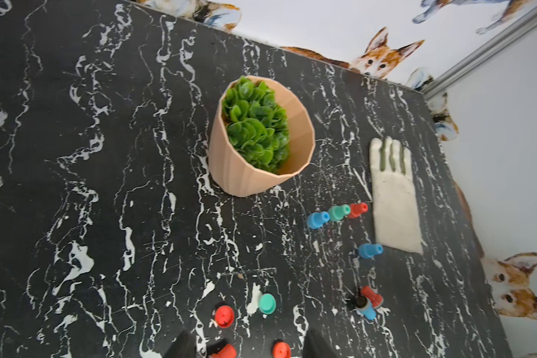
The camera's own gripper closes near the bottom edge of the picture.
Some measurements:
tool tip to the teal cap at (268, 303) = 283 millimeters
